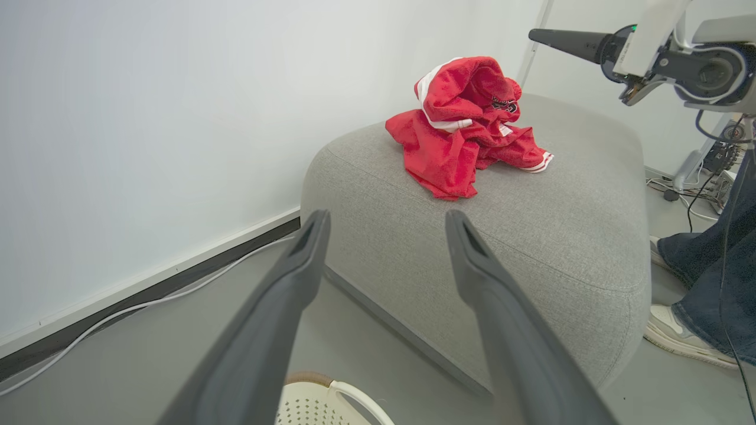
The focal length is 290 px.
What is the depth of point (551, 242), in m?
0.327
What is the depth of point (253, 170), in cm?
56.9
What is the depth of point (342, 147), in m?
0.481
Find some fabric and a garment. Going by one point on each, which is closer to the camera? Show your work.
Fabric: pixel (576, 260), depth ≈ 31.0 cm
Garment: pixel (455, 134), depth ≈ 35.6 cm
Compare the depths: 31.0 < 35.6
Closer: fabric
